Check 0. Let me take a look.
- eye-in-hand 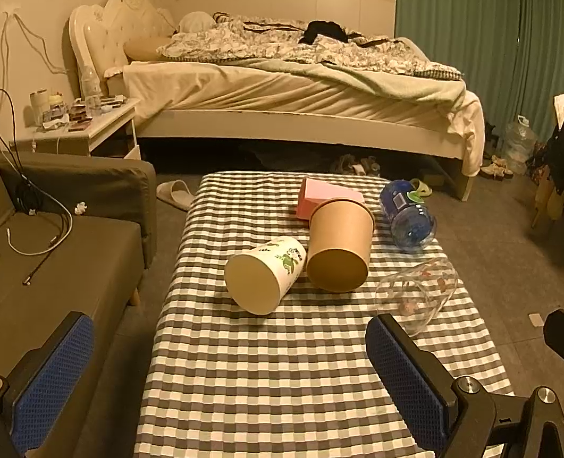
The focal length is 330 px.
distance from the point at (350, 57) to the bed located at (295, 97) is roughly 0.434 metres
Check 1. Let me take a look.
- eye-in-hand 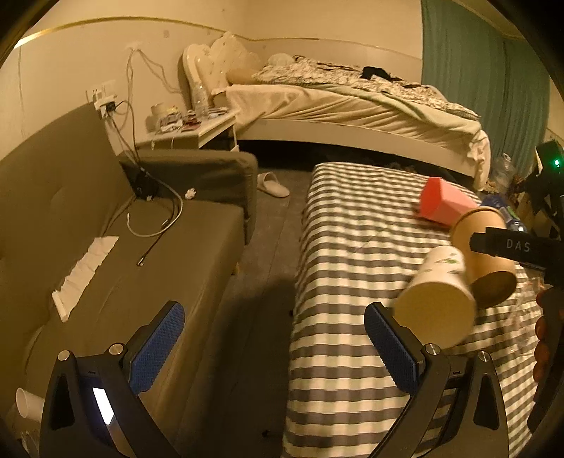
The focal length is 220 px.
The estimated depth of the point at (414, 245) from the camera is 0.228 metres.
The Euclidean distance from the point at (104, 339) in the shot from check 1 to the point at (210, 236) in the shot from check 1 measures 0.377 metres.
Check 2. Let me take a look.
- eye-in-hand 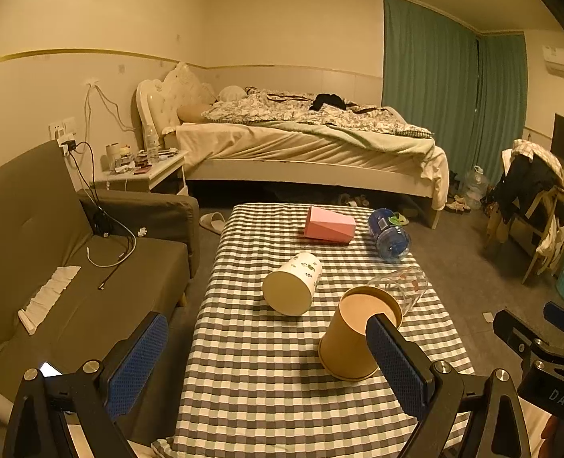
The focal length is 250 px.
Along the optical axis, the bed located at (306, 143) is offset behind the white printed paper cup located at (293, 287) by 1.115 metres.
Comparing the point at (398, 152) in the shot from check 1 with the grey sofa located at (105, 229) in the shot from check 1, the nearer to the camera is the grey sofa located at (105, 229) in the shot from check 1.
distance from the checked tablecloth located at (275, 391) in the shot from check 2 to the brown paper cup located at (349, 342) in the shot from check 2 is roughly 0.100 metres
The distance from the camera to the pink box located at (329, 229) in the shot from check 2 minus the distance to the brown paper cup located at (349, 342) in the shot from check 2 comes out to 0.246 metres.
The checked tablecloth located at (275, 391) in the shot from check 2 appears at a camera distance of 0.230 metres.
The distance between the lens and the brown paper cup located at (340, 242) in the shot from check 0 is 0.357 metres.
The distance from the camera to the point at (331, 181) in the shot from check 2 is 1.513 metres.
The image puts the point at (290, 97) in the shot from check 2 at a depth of 2.076 metres.
